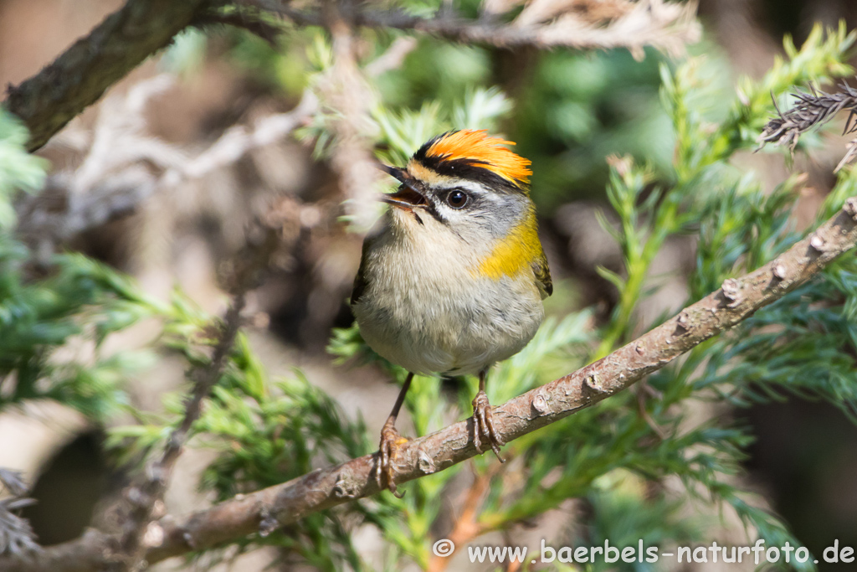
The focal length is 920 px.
I'd like to know the width of the small bird. Answer in centimetres. Tell me briefly.
Measured across, the small bird comes to 4.2 cm.

